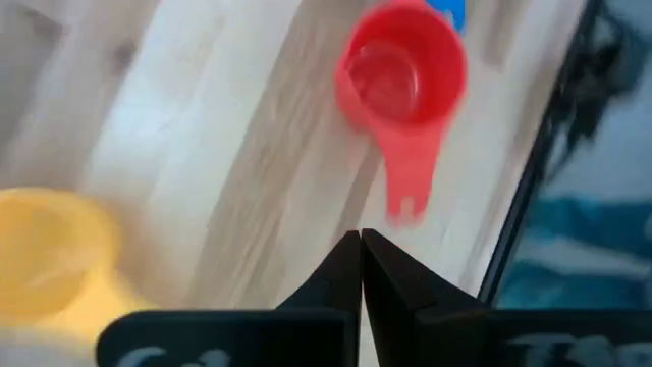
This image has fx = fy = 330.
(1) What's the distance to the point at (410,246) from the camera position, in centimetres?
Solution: 27.2
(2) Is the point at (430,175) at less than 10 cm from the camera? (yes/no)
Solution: no
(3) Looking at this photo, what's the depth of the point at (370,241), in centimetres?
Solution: 9.4
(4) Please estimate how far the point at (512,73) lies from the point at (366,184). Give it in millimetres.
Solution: 165
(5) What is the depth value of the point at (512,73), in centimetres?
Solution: 28.6
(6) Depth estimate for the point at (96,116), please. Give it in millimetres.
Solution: 224
